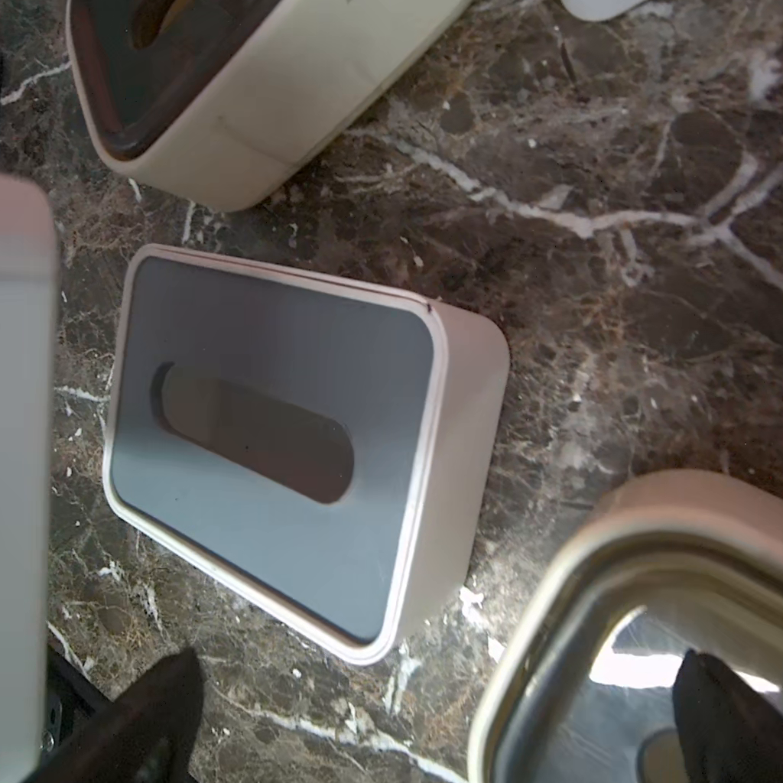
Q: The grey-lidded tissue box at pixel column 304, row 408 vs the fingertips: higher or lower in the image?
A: Higher.
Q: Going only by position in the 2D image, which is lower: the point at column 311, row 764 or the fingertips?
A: The point at column 311, row 764.
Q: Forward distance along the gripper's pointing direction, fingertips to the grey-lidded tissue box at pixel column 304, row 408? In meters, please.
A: 0.107
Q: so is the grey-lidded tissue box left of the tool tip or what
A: Yes.
